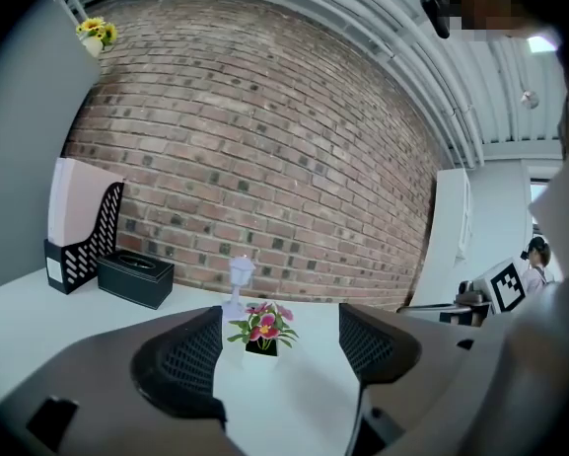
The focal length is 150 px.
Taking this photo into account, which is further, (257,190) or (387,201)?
(387,201)

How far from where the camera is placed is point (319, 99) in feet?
1.909

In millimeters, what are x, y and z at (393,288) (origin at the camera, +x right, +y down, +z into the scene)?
(821, 450, 922)

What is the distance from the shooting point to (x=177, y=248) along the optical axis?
0.458 metres

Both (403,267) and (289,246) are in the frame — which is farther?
(403,267)

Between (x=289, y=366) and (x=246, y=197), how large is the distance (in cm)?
53.0

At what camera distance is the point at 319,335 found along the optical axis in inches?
16.68

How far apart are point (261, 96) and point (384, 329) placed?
29.64 inches

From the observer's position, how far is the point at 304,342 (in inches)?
14.85

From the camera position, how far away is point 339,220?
67.6 centimetres

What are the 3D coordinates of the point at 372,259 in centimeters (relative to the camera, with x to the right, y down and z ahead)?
(51.3, 18.0, 78.7)

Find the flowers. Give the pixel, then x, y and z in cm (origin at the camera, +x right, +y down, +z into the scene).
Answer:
(262, 329), at (-3.7, 17.5, 22.5)

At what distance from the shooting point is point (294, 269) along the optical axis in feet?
2.037

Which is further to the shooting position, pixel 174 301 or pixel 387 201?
pixel 387 201

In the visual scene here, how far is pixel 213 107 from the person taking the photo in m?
0.444

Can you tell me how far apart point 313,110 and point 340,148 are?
0.728ft

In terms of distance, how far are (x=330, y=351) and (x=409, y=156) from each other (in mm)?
1311

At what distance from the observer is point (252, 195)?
1.752 feet
